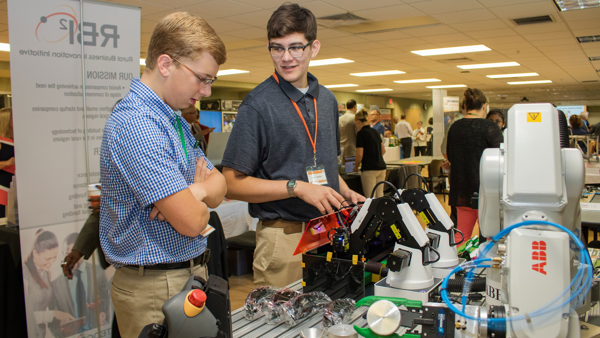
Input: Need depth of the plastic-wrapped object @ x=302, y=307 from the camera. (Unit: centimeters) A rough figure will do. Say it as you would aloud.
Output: one hundred forty-seven centimetres
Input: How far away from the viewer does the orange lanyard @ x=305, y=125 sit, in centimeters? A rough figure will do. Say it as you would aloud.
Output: one hundred ninety-two centimetres
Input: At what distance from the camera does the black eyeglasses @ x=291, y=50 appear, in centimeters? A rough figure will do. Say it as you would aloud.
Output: one hundred eighty-six centimetres
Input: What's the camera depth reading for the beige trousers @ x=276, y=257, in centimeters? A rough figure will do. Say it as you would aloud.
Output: one hundred eighty-seven centimetres
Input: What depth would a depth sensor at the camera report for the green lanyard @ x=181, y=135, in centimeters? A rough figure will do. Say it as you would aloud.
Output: one hundred fifty-eight centimetres
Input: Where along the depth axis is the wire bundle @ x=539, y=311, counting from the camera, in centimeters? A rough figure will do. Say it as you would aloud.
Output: one hundred eight centimetres
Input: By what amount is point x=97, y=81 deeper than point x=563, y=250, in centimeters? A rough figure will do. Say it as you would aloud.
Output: one hundred sixty-one centimetres
